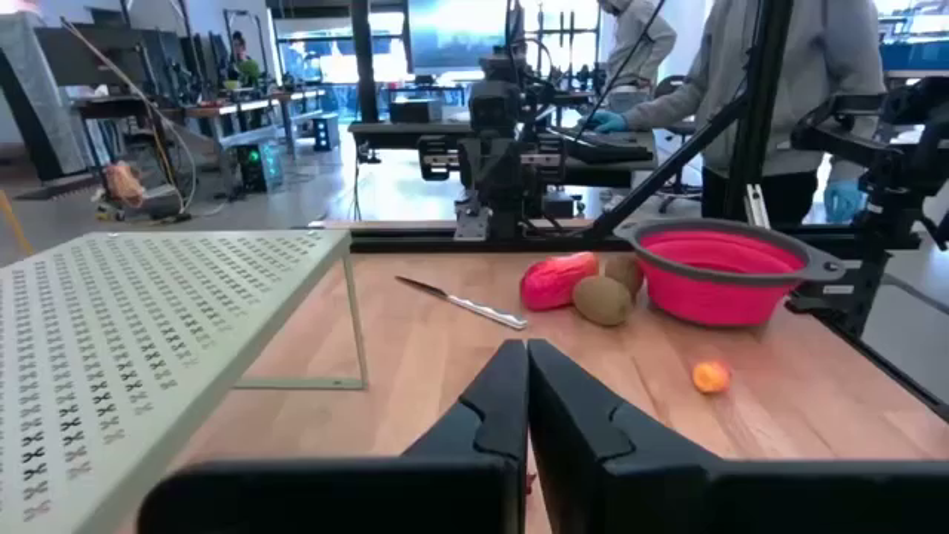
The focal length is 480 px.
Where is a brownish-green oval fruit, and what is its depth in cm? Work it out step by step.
Location: (601, 295)
Edges: (575, 287), (628, 313)
Size in the image = √((628 - 575)² + (313 - 287)²) = 59 px
True size ≈ 6.7 cm
Depth = focal length × true size / size in the image = 480 × 6.7 / 59 = 54.5 cm
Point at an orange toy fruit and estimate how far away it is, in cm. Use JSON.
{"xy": [709, 373], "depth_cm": 42.9}
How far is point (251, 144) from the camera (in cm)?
482.9
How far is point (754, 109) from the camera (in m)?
0.68
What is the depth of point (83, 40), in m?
3.59
